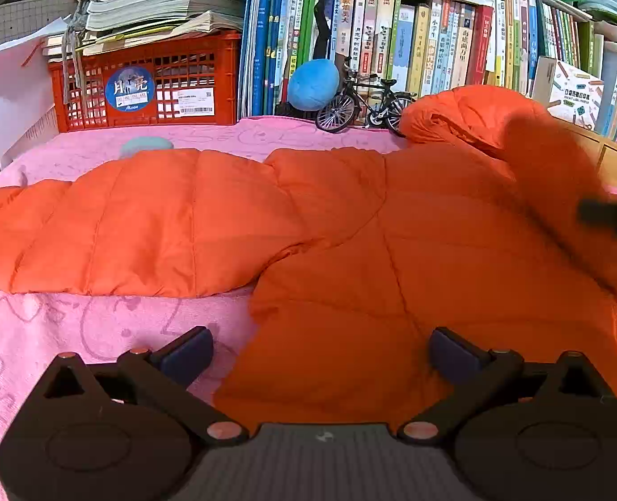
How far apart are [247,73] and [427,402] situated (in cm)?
45.8

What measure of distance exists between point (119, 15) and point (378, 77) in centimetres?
39.5

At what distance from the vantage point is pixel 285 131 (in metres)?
0.426

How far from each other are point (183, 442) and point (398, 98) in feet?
1.622

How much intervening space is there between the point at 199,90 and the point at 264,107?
101 millimetres

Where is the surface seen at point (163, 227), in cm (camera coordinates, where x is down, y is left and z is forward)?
(-1.3, 8.4, 18.1)

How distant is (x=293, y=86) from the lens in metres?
0.401

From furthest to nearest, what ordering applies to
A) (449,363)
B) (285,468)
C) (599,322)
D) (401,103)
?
(401,103) → (599,322) → (449,363) → (285,468)

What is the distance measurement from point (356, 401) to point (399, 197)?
15.0cm

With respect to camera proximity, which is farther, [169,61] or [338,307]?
[169,61]

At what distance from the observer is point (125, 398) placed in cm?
8.1

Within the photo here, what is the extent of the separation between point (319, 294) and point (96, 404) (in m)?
0.105

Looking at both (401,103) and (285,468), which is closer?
(285,468)

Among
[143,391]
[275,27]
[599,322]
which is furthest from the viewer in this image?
[275,27]

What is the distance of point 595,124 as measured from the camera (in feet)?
1.241

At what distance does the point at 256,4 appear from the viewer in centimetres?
36.4

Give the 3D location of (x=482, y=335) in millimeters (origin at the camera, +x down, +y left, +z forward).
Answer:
(39, -78, 134)

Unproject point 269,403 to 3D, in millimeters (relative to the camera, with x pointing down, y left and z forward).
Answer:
(56, 15, 113)

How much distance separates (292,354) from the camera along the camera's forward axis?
12.5cm

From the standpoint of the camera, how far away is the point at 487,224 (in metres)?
0.200

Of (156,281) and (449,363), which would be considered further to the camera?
(156,281)

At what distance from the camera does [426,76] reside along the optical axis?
434mm

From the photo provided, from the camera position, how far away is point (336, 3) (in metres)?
0.374
